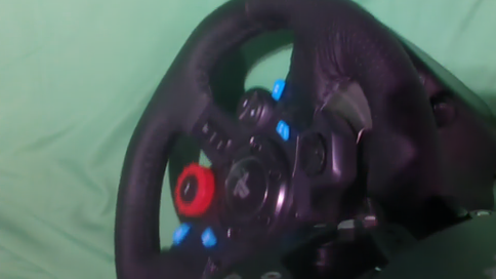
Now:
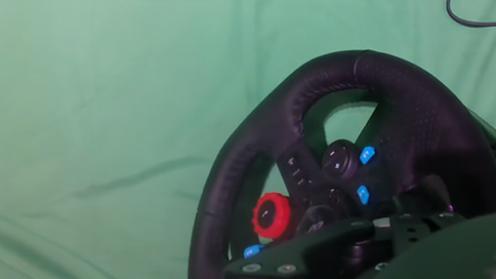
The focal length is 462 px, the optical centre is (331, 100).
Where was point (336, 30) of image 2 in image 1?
out of view
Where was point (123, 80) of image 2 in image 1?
[71, 24]
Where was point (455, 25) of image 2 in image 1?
out of view
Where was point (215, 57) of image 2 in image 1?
[176, 3]
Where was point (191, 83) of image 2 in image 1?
[148, 31]
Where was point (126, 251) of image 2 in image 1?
[81, 207]
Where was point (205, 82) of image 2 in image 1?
[164, 31]
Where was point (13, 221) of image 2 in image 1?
out of view
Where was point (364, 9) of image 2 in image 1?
out of view
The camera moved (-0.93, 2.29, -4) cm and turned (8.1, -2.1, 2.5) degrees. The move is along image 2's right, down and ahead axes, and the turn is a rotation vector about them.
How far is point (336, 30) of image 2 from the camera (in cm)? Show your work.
In image 1: out of view, so can't triangulate
Depth ≈ 47.8 cm
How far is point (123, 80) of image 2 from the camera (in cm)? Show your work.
In image 1: (71, 24)
Lens distortion: small
Corrected for the turn = (71, 24) rotated by (-8.1, 2.1, -2.5) degrees = (94, 101)
Shift in x = 94 − 123 = -29 px
Pixels from centre = 94 − 331 = -237 px
Depth = (focal length × move right − pixels from centre × move ahead) ÷ shift = (462 × (-0.93) − (-237) × (-4)) ÷ (-29) = (-429.66 − 948) ÷ (-29) = -1377.66 ÷ (-29) = 47.5 cm
